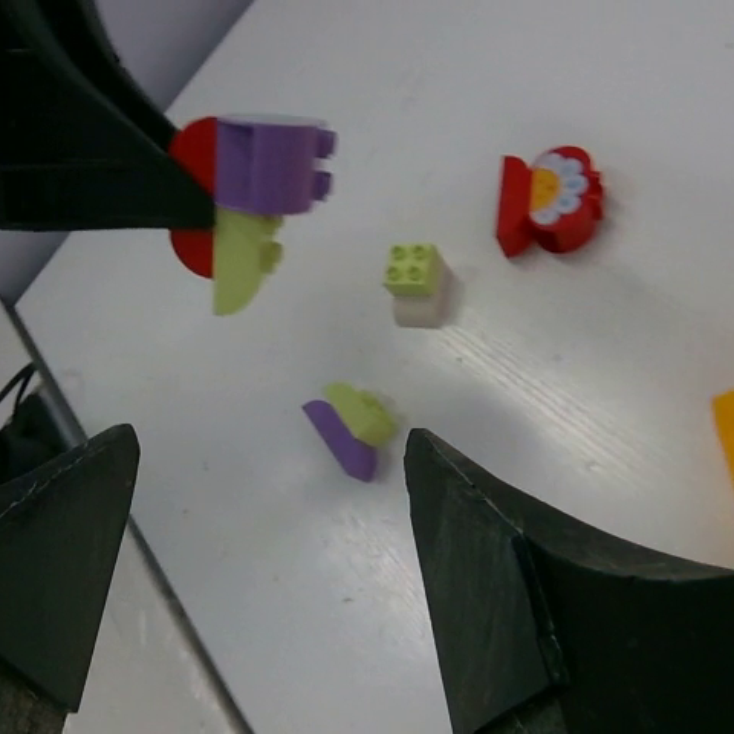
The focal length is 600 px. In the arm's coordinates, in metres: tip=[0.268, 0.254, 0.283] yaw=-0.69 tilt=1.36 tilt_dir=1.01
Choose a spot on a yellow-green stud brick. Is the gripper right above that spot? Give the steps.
Yellow-green stud brick: pixel (412, 271)
Spot straight below the gripper: (518, 561)
Offset right in the image ~ -0.032 m
Offset up in the image ~ 0.188 m
Image right, in the arm's axes = (cos(yaw), sin(yaw)) = (cos(-0.69), sin(-0.69)) = (0.771, -0.637)
Image up, in the arm's axes = (-sin(yaw), cos(yaw)) = (0.637, 0.771)
Move = offset right * image right + offset up * image up = -0.032 * (0.771, -0.637) + 0.188 * (0.637, 0.771) = (0.095, 0.165) m
New position = tip + move = (0.268, 0.254) + (0.095, 0.165) = (0.363, 0.419) m
Length of the move = sqrt(0.095**2 + 0.165**2) = 0.190 m
Lined up (within 0.02 m)? 0.190 >= 0.02, so no
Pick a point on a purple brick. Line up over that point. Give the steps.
Purple brick: pixel (358, 457)
Spot straight below the gripper: (518, 561)
Offset right in the image ~ -0.088 m
Offset up in the image ~ 0.070 m
Image right, in the arm's axes = (cos(yaw), sin(yaw)) = (cos(-0.69), sin(-0.69)) = (0.771, -0.637)
Image up, in the arm's axes = (-sin(yaw), cos(yaw)) = (0.637, 0.771)
Move = offset right * image right + offset up * image up = -0.088 * (0.771, -0.637) + 0.070 * (0.637, 0.771) = (-0.023, 0.110) m
New position = tip + move = (0.268, 0.254) + (-0.023, 0.110) = (0.245, 0.364) m
Length of the move = sqrt((-0.023)**2 + 0.110**2) = 0.112 m
Lined up already (within 0.02 m)? 0.112 >= 0.02, so no
